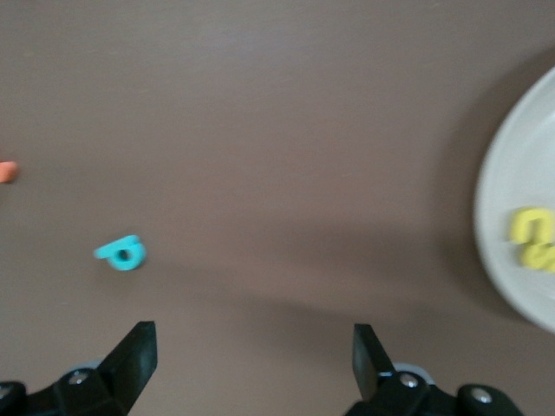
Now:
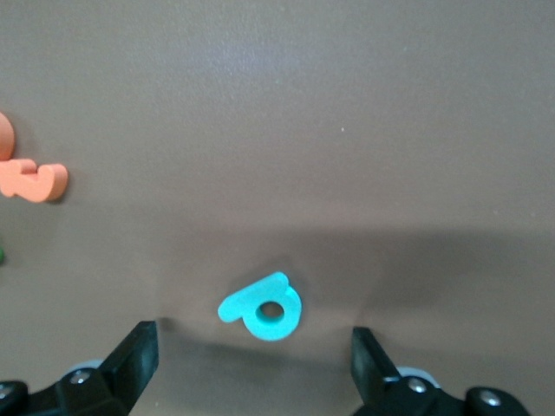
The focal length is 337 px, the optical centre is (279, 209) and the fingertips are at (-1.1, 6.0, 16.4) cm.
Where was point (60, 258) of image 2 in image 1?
[9, 215]
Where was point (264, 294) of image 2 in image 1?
[121, 246]
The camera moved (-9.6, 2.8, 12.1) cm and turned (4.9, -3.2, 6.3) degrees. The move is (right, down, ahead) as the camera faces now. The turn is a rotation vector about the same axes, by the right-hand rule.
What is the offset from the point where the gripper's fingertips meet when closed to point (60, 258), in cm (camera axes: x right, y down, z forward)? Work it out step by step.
In image 1: (9, 215)
Lens distortion: small, but the parallax is too slight for a reliable depth
Depth ≈ 15.4 cm
Right of the camera ≈ -10.2 cm
Down from the camera ≈ 2.3 cm
From the fingertips = (right, down, depth) − fingertips = (-10.2, 2.3, 15.4) − (-1.1, 6.0, 16.4) = (-9.1, -3.7, -1.0) cm
Between the fingers? no
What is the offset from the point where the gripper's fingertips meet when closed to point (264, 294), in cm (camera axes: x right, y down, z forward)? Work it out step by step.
In image 1: (121, 246)
Lens distortion: small
Corrected for the turn = (121, 246) rotated by (-4.9, 3.2, -6.3) degrees = (148, 290)
Disparity in x = 148 − 264 = -116 px
Pixels from centre = 148 − 279 = -131 px
Depth = (focal length × move right − pixels from centre × move ahead) / disparity = (337 × (-9.6) − (-131) × 12.1) / (-116) = (-3235.2 − (-1585.1)) / (-116) = -1650.1 / (-116) = 14.2 cm
Right of the camera = (x − centre x) × depth / focal length = (264 − 279) × 14.2 / 337 = -0.6 cm
Down from the camera = (y − centre y) × depth / focal length = (294 − 209) × 14.2 / 337 = 3.6 cm
From the fingertips = (right, down, depth) − fingertips = (-0.6, 3.6, 14.2) − (-1.1, 6.0, 16.4) = (0.5, -2.4, -2.2) cm
Between the fingers? no
